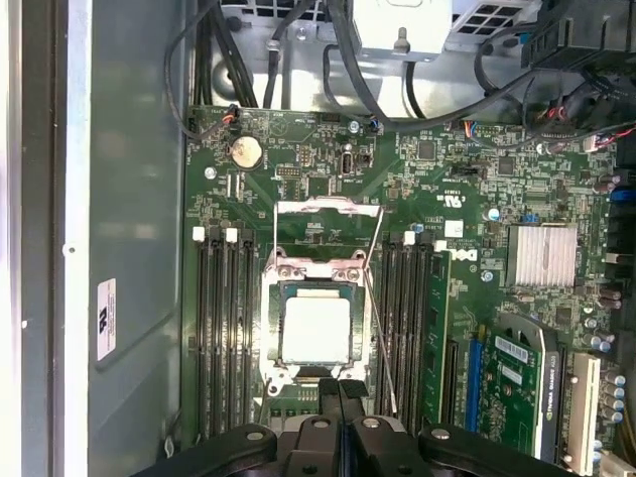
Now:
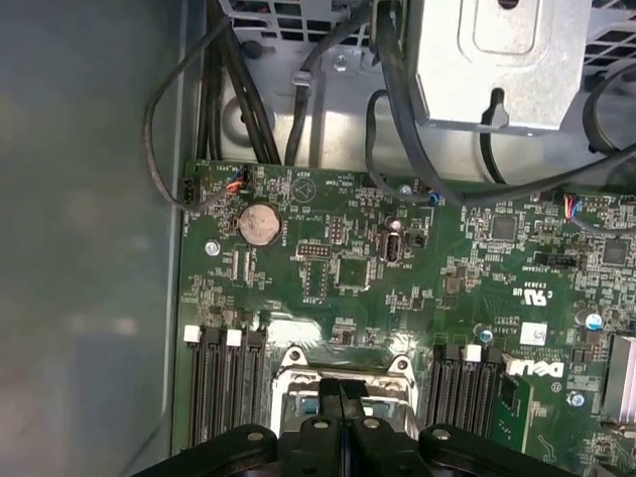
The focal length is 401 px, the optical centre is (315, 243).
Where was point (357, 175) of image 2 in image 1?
[318, 115]
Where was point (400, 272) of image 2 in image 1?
[354, 186]
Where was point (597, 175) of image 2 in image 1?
[490, 113]
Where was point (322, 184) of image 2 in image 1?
[292, 121]
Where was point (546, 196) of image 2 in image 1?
[454, 124]
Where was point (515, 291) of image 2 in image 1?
[438, 197]
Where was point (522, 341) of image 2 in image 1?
[446, 234]
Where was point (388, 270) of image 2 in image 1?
[345, 185]
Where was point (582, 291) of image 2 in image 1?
[485, 196]
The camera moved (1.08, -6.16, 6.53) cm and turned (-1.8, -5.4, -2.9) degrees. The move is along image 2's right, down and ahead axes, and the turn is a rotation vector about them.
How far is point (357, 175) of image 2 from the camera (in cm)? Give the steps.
Match in image 1: (318, 115)
Lens distortion: small
With the camera's turn undone = (318, 115) rotated by (1.8, 5.4, 2.9) degrees = (363, 101)
Disparity in y = 101 - 175 = -74 px
Pixels from centre = 101 - 243 = -142 px
Depth = (focal length * move down - pixels from centre * move ahead) / disparity = (401 * (-6.16) - (-142) * 6.53) / (-74) = (-2470.16 - (-927.26)) / (-74) = -1542.9 / (-74) = 20.9 cm
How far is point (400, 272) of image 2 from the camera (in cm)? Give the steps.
Match in image 1: (354, 186)
Lens distortion: small
With the camera's turn undone = (354, 186) rotated by (1.8, 5.4, 2.9) degrees = (396, 175)
Disparity in y = 175 - 272 = -97 px
Pixels from centre = 175 - 243 = -68 px
Depth = (focal length * move down - pixels from centre * move ahead) / disparity = (401 * (-6.16) - (-68) * 6.53) / (-97) = (-2470.16 - (-444.04)) / (-97) = -2026.12 / (-97) = 20.9 cm
